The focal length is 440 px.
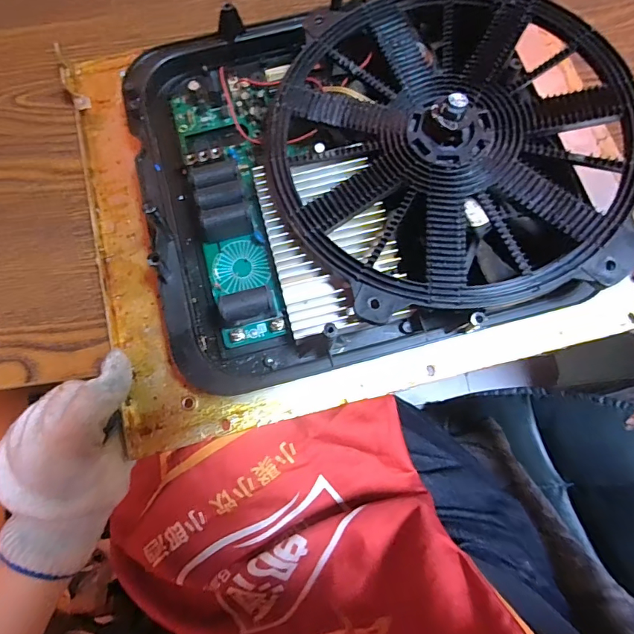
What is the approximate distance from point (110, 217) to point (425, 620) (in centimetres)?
35.5

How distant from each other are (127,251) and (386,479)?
12.35 inches

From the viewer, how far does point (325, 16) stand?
31.9 centimetres

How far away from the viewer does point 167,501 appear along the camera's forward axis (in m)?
0.41

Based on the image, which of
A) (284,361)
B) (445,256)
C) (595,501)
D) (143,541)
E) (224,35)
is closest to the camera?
(445,256)

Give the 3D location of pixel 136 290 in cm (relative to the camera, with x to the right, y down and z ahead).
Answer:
(-13.5, -1.9, 31.9)

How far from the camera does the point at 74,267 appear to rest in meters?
0.32

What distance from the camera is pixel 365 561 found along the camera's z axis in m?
0.36

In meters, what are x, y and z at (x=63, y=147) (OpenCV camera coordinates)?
(-0.209, -0.139, 0.346)

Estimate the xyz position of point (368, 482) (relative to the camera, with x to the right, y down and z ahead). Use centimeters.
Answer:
(4.7, 15.9, 43.0)

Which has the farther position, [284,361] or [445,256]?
[284,361]

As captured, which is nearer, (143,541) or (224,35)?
(224,35)

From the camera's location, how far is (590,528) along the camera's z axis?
22.34 inches

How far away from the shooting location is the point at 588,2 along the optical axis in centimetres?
40.5

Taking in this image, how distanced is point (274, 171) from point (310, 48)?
9.8 centimetres

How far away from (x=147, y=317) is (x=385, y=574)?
0.26m

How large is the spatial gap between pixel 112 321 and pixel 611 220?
0.33 meters

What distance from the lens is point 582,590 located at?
50.2 centimetres

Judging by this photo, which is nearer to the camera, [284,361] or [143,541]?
[284,361]

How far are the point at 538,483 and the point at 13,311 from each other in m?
0.63

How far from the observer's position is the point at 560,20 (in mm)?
308

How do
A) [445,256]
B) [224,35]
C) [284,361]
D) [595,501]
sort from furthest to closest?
[595,501] > [224,35] > [284,361] > [445,256]

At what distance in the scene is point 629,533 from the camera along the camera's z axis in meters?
0.53
